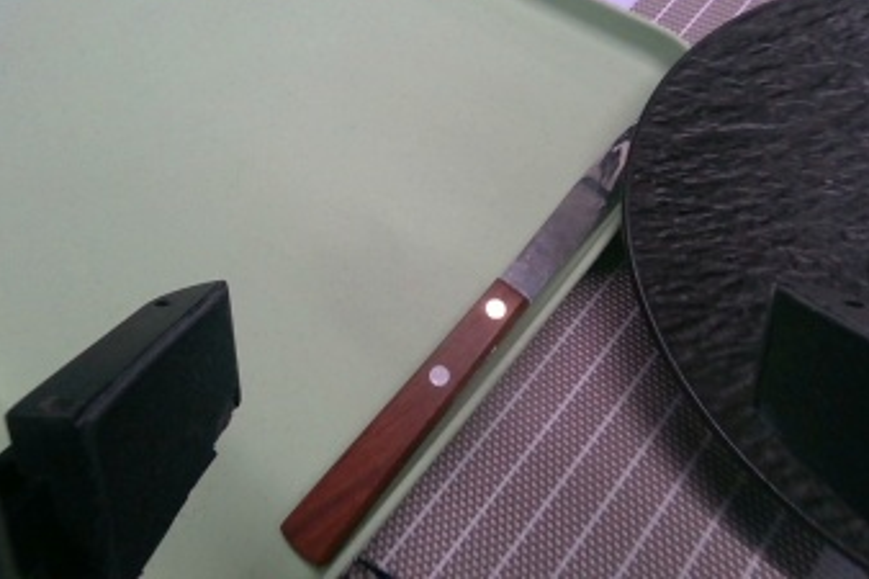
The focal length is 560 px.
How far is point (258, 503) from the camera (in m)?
0.17
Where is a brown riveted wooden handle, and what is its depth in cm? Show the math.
Pixel: (330, 510)
Edge pixels: (299, 549), (521, 295)
Size in pixels = sqrt((521 - 299)**2 + (549 - 295)**2) = 337 px
Actual size ~ 9.6 cm
Distance = focal length * actual size / size in pixels = 560 * 9.6 / 337 = 16.0 cm
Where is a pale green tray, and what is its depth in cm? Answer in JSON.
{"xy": [312, 132], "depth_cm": 22.6}
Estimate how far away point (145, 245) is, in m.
0.21
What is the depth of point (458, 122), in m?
0.22
